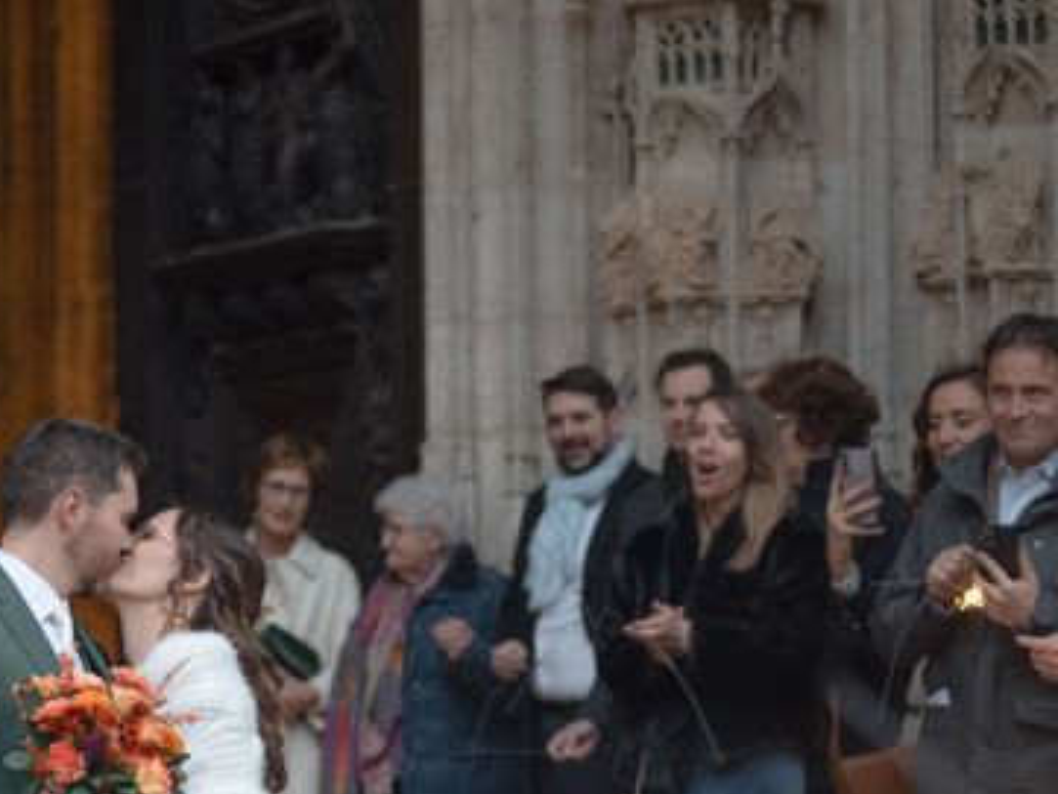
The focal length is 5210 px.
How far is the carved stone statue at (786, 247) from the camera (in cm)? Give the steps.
Opposite edges: (782, 201), (782, 305)
True size ≈ 26.0 cm
Size in pixels = 305 - 201 = 104 px
Distance from the camera = focal length * true size / size in pixels = 5210 * 26.0 / 104 = 1302.5 cm
